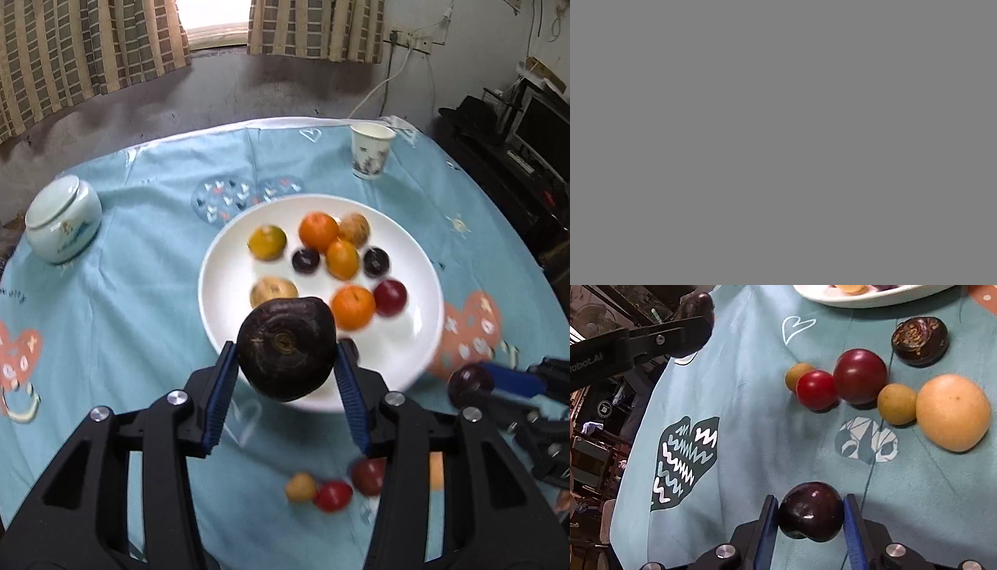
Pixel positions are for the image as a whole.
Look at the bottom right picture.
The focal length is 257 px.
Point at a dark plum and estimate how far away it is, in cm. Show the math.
Position in the image: (811, 517)
Opposite edges: (807, 538), (815, 481)
Span in the image = sqrt((815 - 807)**2 + (538 - 481)**2) = 58 px
Physical span ~ 2.6 cm
Distance from the camera = focal length * physical span / span in the image = 257 * 2.6 / 58 = 11.5 cm
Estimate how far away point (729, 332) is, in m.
0.375
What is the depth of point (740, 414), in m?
0.263
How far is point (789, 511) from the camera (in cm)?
11.0
